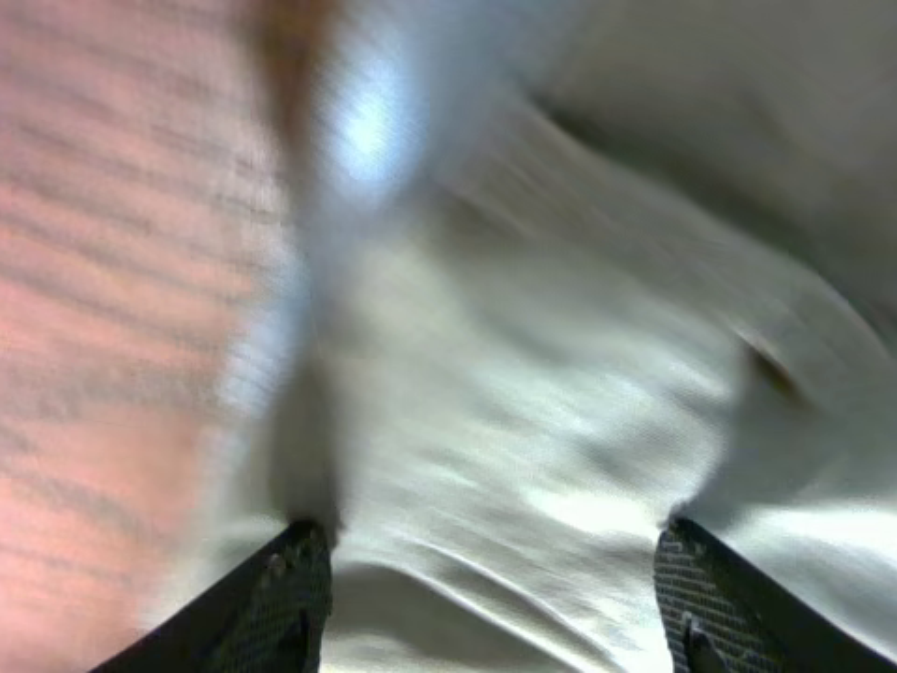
The end effector points straight at the wrinkled cloth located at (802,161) after shifting four centimetres to the right and six centimetres up.
